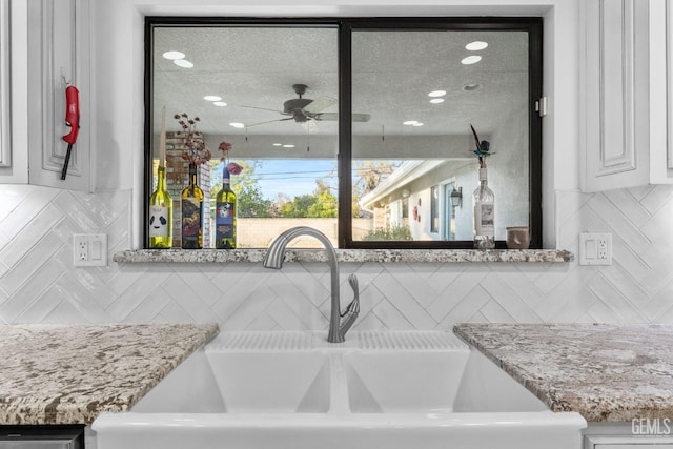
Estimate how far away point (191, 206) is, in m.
1.594
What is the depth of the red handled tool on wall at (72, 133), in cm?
132.1
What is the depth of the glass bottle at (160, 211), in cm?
160.2
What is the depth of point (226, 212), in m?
1.603
